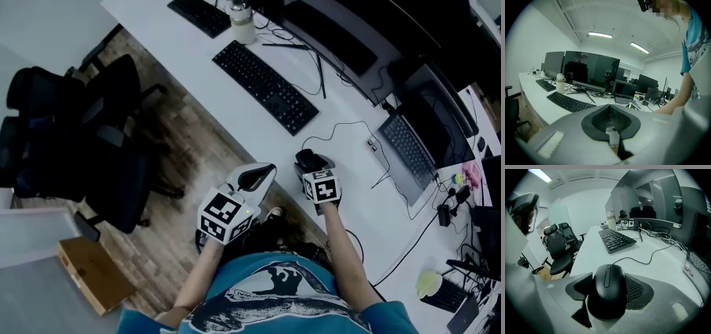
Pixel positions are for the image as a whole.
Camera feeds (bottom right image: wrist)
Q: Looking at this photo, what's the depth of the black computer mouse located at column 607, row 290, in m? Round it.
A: 0.07 m
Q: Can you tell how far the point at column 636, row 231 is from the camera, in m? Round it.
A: 0.38 m
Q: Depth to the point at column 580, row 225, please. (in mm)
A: 1859 mm
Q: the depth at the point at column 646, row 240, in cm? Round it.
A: 22 cm
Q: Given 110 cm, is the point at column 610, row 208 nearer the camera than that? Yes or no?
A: yes
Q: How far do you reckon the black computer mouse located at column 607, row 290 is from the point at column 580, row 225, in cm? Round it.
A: 243 cm
